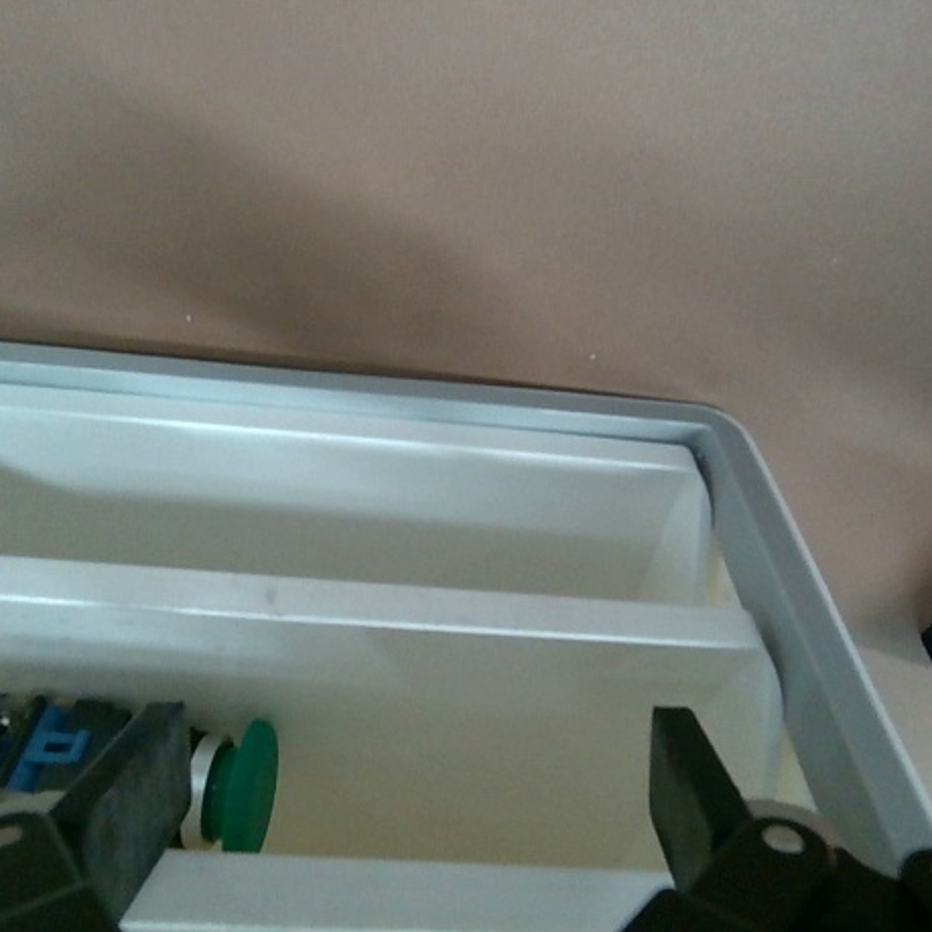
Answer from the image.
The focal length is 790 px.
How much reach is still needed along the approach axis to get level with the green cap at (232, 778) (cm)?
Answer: About 3.5 centimeters.
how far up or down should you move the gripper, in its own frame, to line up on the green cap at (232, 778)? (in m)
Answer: Down 0.024 meters.
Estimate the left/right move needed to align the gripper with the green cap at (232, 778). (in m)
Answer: Left 0.051 meters.
